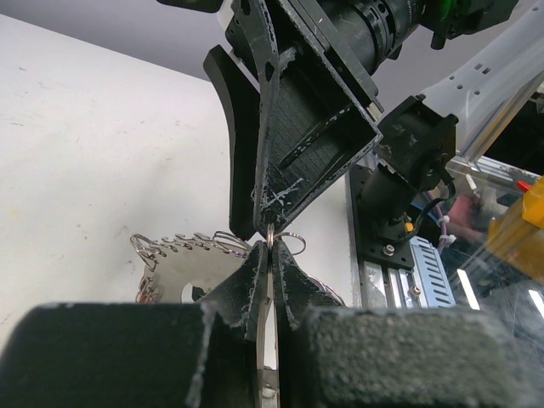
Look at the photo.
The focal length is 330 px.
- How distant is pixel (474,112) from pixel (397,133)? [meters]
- Around 0.082 m.
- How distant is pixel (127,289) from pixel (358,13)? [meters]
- Around 0.263 m.
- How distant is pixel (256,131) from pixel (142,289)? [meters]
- Around 0.121 m.
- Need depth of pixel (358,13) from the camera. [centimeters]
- Around 19.6 cm.
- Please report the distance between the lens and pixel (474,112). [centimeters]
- Around 35.4 cm.
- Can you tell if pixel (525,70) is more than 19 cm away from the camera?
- Yes.
